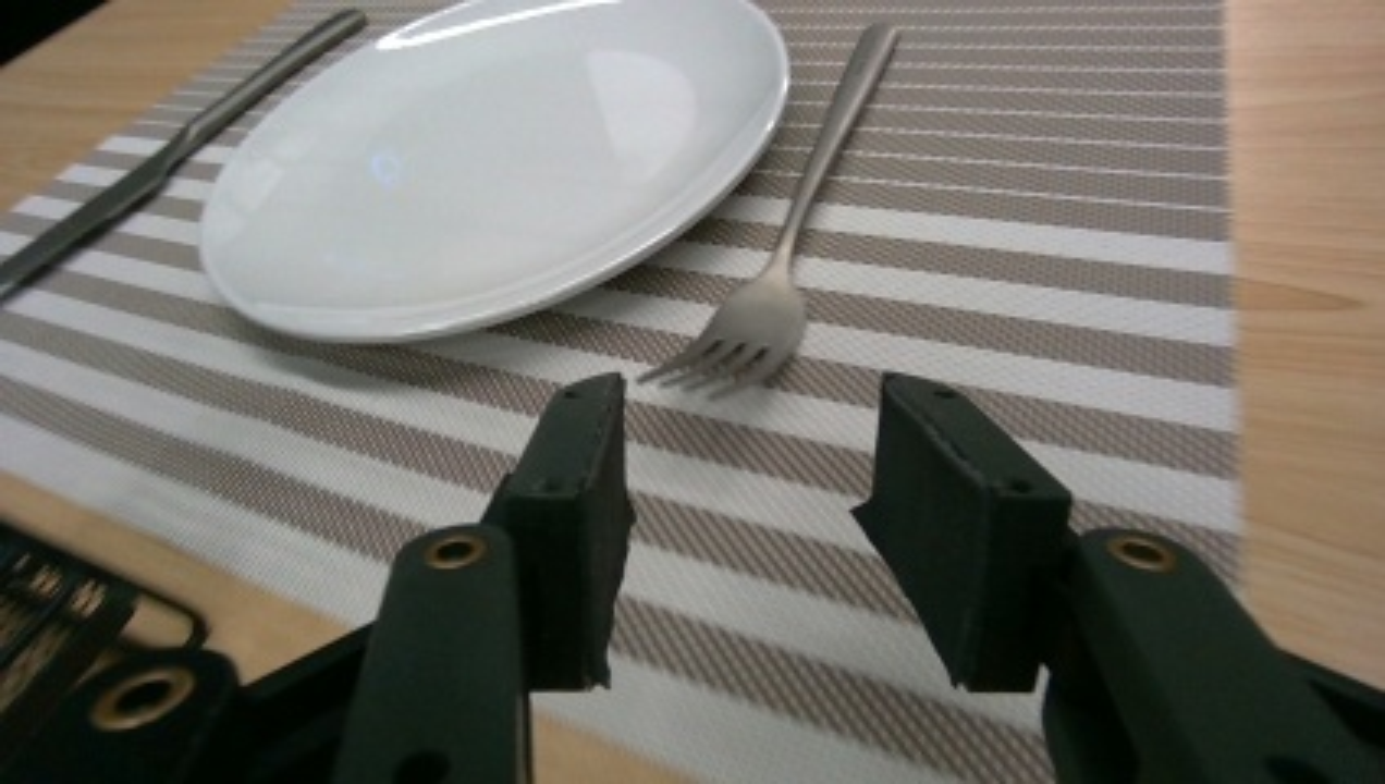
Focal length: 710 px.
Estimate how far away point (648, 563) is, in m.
0.147
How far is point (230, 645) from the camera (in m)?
0.155
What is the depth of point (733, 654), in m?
0.132
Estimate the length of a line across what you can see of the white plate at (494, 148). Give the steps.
Real size ≈ 19.5 cm
Edges: (199, 256), (788, 59)
Apparent size = √((788 - 199)² + (256 - 59)²) = 621 px
